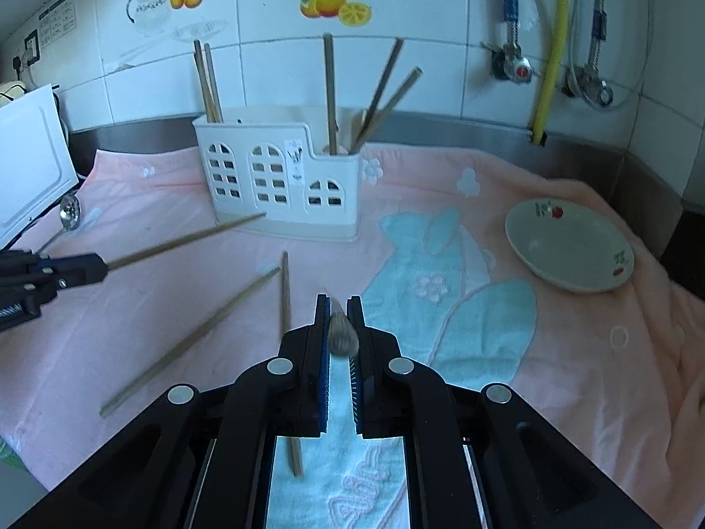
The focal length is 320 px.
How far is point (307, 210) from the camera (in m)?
0.36
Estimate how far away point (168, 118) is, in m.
0.48
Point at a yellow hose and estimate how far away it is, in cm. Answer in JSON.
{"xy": [561, 13], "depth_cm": 26.2}
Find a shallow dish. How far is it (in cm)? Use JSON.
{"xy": [569, 248], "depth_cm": 32.5}
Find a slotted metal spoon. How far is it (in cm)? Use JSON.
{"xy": [66, 214], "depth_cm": 40.5}
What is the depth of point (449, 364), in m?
0.23
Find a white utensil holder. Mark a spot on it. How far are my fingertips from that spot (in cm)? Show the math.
Where the fingertips would meet: at (336, 313), depth ≈ 12.9 cm
White utensil holder: at (278, 179), depth ≈ 34.1 cm
Forward = object depth − fingertip depth = 34.1 − 12.9 = 21.2 cm
Right of the fingertips ≈ -6.1 cm
Down from the fingertips ≈ -8.7 cm
Straight-line distance = √(forward² + right² + down²) = √(21.2² + (-6.1)² + (-8.7)²) = 23.7 cm
